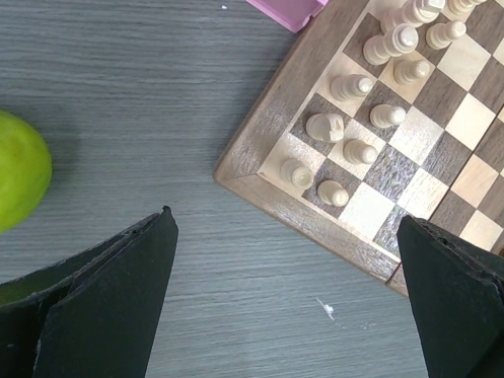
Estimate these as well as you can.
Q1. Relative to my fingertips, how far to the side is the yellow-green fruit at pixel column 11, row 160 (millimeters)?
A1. Left: 139 mm.

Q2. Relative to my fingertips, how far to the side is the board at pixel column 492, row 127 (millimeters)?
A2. Right: 141 mm.

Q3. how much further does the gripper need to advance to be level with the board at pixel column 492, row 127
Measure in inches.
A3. ~4.8 in.

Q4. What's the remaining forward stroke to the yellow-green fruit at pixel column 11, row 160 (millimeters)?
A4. ~51 mm.

